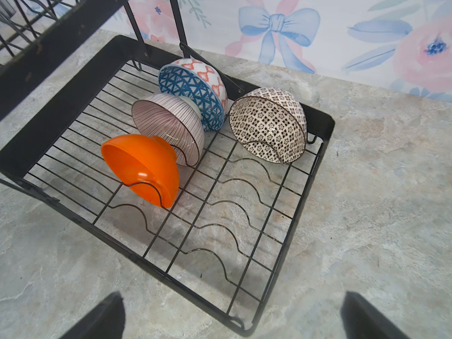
Camera-to-orange bowl at <140, 158> range? Measure in cm. Leave out the unit.
26.1
From the gripper's perspective, how far above or below its aim is the brown-and-white patterned bowl at <268, 119>? Measure in cm. Leave out the unit. Positive means down.
-0.9
To grab the orange bowl at <140, 158>, do I steer left or right?
left
What's the sideways correction so the jaws line up with the brown-and-white patterned bowl at <268, 119>? Measure in cm. Leave out the unit. Use signs: + is left.
-4.9
how far ahead of the gripper tips is the brown-and-white patterned bowl at <268, 119> along its axis
Measure in cm. Leave out the unit.
24.2
